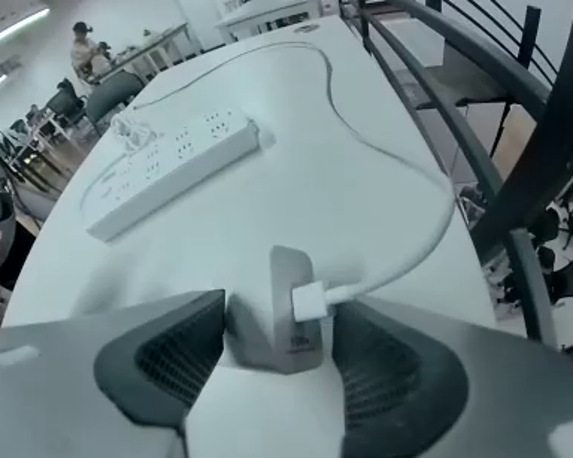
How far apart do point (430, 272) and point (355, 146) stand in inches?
4.68

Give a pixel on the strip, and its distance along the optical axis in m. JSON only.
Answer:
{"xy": [172, 167], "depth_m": 0.203}

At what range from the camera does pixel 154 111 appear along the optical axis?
0.38 meters

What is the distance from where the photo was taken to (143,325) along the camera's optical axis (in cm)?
7.2

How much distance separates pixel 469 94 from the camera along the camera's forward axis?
210.4 cm

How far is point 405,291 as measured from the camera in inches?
4.87

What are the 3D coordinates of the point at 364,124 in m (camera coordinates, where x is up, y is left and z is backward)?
(0.098, -0.077, -0.193)

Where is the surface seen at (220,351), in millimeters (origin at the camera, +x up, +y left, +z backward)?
(-66, 34, -113)

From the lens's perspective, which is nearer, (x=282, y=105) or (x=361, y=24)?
(x=282, y=105)

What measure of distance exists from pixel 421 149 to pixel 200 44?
13.473ft

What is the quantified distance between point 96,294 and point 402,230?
28.0 cm

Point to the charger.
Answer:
(276, 345)

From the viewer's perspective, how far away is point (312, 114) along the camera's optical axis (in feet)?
0.73

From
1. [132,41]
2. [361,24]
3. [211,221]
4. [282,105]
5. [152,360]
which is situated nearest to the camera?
[152,360]

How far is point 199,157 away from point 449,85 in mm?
3319

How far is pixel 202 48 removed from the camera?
2766 millimetres

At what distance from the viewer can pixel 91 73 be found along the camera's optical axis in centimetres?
186.9

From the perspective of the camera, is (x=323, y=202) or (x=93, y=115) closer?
(x=323, y=202)

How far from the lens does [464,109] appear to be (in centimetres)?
217.8
